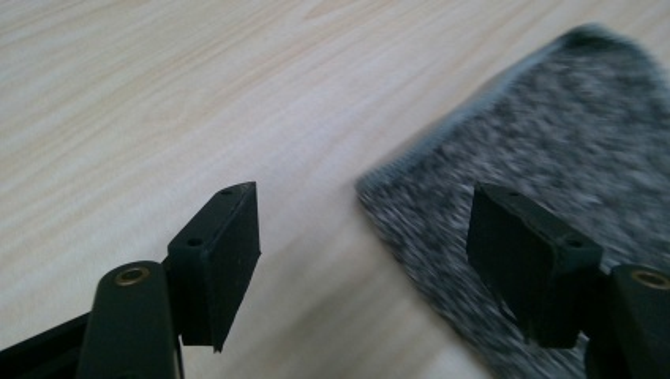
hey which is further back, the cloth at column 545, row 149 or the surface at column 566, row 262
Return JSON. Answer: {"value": "cloth at column 545, row 149"}
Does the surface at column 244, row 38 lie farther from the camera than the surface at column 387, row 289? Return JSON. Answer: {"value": true}
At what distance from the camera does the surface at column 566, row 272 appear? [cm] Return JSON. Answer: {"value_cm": 6.7}
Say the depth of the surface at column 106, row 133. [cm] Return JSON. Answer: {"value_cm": 14.1}
